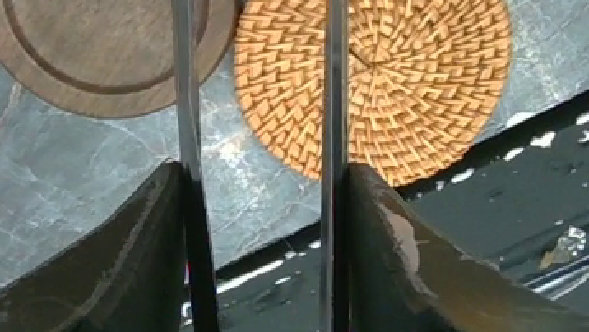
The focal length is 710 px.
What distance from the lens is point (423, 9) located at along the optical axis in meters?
0.239

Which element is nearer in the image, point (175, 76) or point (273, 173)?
point (175, 76)

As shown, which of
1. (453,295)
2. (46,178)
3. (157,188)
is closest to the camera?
(453,295)

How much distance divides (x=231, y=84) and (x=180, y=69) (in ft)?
0.067

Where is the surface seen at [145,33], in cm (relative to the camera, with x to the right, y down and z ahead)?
(-5.1, -4.5, 23.9)

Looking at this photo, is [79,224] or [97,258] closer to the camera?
[97,258]

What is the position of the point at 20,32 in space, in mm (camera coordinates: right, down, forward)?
(-94, -46, 237)

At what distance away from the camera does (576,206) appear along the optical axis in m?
0.283

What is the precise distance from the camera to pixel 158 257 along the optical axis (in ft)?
0.323

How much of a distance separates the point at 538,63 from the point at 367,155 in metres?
0.070

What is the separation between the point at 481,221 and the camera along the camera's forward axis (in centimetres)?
28.5

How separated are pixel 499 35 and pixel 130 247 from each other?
182 millimetres

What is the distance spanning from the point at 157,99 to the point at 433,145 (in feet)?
0.334

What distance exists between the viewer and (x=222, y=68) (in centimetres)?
25.2

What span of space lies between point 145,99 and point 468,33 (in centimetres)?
11.5

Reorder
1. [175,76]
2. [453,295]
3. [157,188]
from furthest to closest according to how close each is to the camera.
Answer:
[175,76] → [157,188] → [453,295]

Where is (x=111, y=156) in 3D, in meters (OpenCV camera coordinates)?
(-0.069, -0.004, 0.266)

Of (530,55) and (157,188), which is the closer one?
(157,188)

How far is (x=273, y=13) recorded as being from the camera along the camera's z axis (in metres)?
0.238

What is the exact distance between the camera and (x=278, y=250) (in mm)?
288

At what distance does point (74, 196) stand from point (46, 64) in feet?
0.180

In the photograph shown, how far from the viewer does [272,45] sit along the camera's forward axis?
24.3cm

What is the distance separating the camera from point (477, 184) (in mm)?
278
